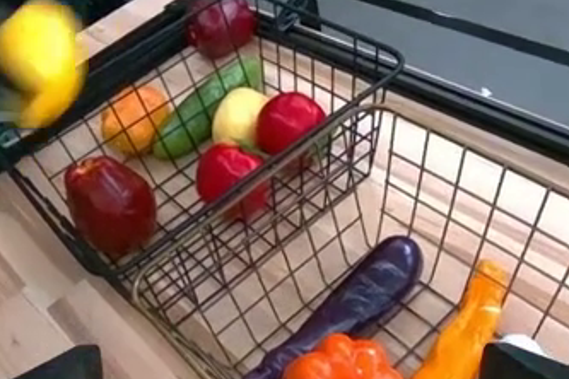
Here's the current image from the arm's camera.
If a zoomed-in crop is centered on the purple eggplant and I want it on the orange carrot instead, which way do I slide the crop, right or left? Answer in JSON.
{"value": "right"}
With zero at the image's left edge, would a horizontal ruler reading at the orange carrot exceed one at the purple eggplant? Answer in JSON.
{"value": "yes"}
